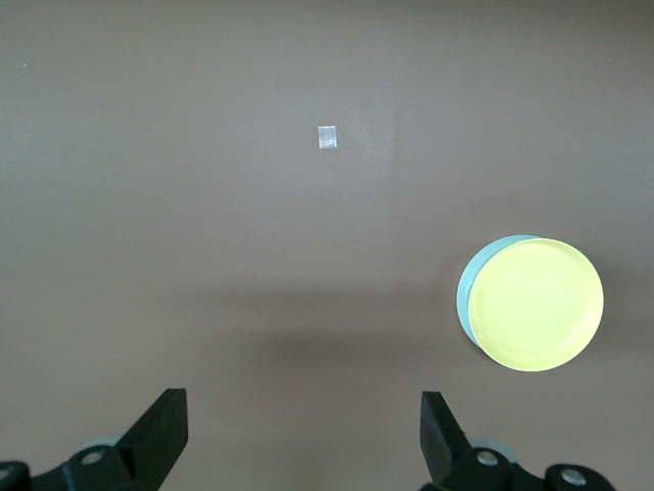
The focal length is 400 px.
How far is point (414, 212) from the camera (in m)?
0.554
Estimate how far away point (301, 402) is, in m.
0.591
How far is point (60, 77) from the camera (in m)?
0.530
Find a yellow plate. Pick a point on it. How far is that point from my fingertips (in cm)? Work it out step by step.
Where the fingertips would meet: at (305, 399), depth ≈ 16.4 cm
Yellow plate: at (536, 297), depth ≈ 53.2 cm
Forward = object depth - fingertip depth = 53.2 - 16.4 = 36.8 cm
Right of the fingertips ≈ 29.0 cm
Down from the fingertips ≈ 0.2 cm
Total distance = √(forward² + right² + down²) = √(36.8² + 29.0² + 0.2²) = 46.9 cm
